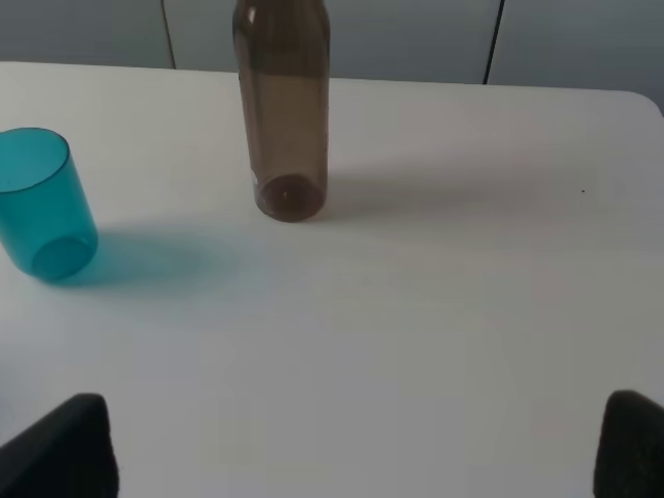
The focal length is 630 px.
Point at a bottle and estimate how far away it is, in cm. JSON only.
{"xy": [280, 35], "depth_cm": 39.6}
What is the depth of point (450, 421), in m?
0.403
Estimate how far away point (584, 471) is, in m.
0.385
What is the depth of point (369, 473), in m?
0.379
